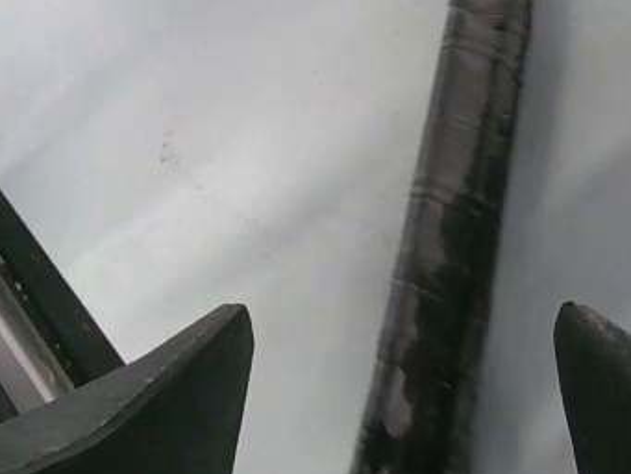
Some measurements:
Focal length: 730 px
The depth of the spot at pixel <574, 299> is 19 centimetres.
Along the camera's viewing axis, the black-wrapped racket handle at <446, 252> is 18 centimetres out.
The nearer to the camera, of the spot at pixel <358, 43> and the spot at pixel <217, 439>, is the spot at pixel <217, 439>.
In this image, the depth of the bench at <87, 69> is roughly 26 centimetres.
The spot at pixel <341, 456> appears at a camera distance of 18 centimetres.
